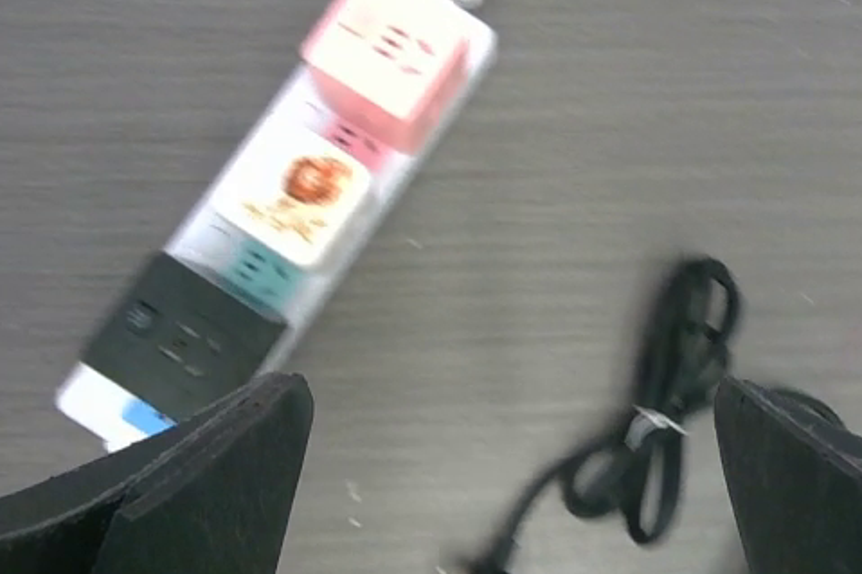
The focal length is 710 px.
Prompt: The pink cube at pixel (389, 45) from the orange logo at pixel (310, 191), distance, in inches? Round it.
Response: 3 inches

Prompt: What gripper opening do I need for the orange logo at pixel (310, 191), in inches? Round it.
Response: 1 inch

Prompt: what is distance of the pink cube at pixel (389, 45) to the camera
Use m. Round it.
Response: 0.33 meters

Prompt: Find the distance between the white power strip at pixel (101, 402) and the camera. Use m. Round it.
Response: 0.36 meters

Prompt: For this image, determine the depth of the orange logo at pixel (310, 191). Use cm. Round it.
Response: 32 centimeters

